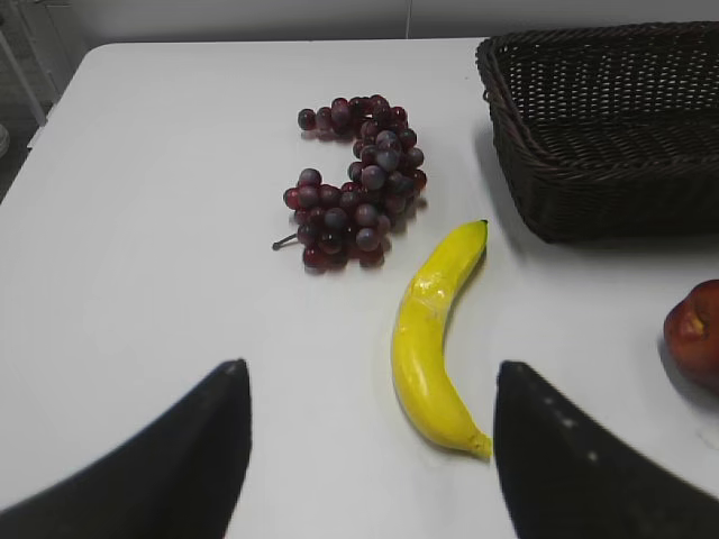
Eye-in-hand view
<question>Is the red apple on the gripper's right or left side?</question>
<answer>right</answer>
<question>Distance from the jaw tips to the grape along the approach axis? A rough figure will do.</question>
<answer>37 centimeters</answer>
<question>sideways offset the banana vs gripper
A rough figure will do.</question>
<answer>right by 5 centimeters</answer>
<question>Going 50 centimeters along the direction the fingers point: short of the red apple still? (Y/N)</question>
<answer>N</answer>
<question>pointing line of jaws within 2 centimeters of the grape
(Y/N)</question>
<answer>N</answer>
